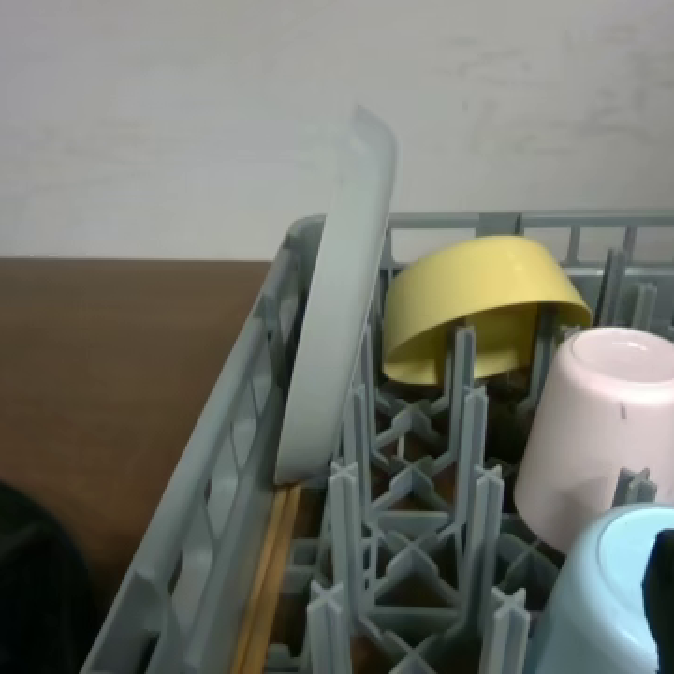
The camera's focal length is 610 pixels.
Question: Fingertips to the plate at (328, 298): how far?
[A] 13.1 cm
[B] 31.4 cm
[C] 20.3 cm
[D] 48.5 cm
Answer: [A]

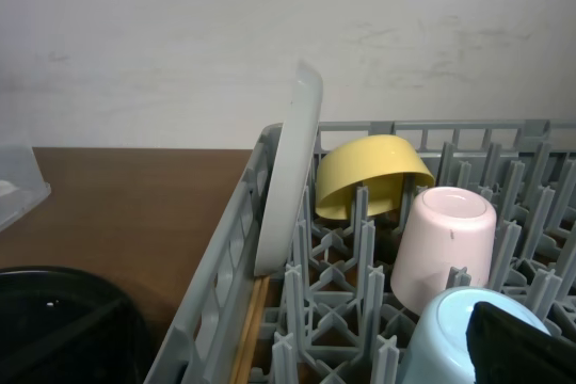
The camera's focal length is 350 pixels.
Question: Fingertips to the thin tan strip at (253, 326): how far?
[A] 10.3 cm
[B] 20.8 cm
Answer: [B]

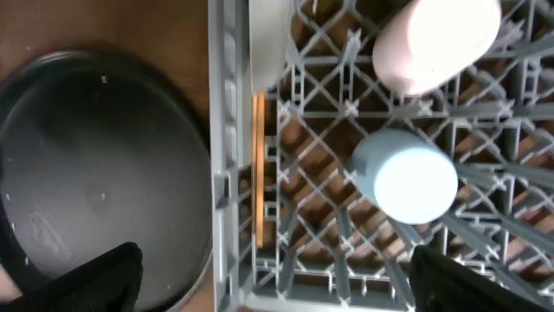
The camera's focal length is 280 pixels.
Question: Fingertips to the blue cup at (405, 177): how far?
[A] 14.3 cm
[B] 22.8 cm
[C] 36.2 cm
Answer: [A]

